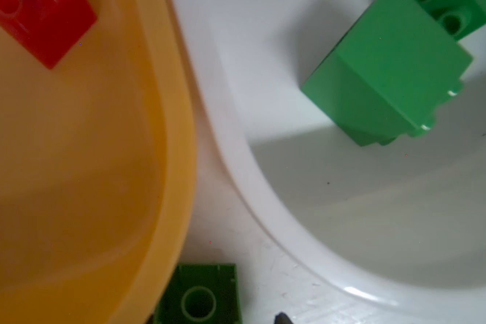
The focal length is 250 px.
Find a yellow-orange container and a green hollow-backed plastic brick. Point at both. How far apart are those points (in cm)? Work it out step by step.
Yellow-orange container: pixel (30, 168), depth ≈ 10.8 cm
Green hollow-backed plastic brick: pixel (381, 83), depth ≈ 8.4 cm
Difference across the image ≈ 14.0 cm
Depth difference = 10.8 - 8.4 = 2.4 cm
Total distance = sqrt(difference across the image^2 + depth difference^2) = sqrt(14.0^2 + 2.4^2) = 14.2 cm
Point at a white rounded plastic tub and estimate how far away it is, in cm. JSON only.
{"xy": [427, 223], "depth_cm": 11.7}
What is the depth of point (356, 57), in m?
0.08
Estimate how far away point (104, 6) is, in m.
0.11
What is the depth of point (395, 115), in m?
0.09
